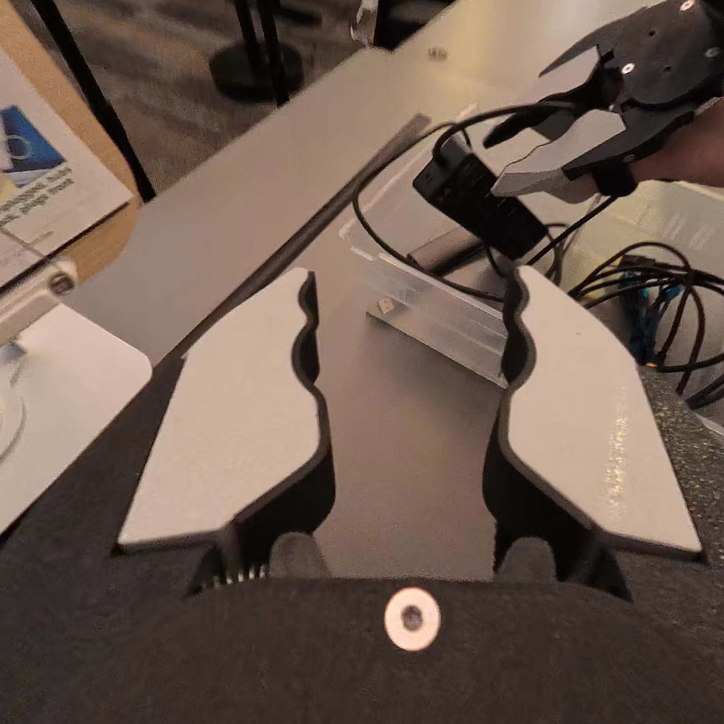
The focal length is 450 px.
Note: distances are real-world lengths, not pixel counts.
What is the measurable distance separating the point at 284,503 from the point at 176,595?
1.7 centimetres

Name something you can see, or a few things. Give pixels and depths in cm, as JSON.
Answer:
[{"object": "counter", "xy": [240, 205], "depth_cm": 48.3}]

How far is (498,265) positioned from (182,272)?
0.299 metres

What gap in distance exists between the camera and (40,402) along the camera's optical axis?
381mm

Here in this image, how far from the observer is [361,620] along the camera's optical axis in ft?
0.177

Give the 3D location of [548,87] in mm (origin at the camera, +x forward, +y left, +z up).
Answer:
(268, -126, 185)

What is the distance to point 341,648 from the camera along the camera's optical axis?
5.2cm

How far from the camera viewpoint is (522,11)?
29.68 inches

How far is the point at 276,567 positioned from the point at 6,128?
0.275 meters

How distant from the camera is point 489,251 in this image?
42.2 cm

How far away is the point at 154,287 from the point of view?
0.436 meters

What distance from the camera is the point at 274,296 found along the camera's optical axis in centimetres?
11.2

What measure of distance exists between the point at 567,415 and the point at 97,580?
0.071m

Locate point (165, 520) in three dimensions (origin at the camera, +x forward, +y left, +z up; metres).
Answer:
(0.070, 0.026, -0.021)

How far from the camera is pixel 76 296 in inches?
17.10
